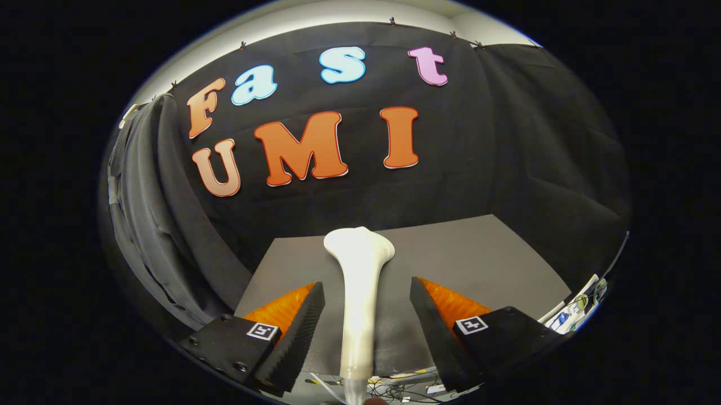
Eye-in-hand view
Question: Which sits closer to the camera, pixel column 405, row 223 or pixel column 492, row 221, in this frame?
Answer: Pixel column 492, row 221 is nearer.

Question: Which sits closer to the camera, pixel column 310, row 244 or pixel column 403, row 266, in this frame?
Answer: Pixel column 403, row 266 is nearer.

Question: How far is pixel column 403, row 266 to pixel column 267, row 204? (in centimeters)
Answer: roughly 80.6 centimeters

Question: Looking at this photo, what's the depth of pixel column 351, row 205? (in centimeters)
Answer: 90.5 centimeters, roughly.

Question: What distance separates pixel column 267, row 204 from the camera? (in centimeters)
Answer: 84.2 centimeters from the camera.

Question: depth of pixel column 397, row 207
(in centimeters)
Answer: That's 94.5 centimeters.

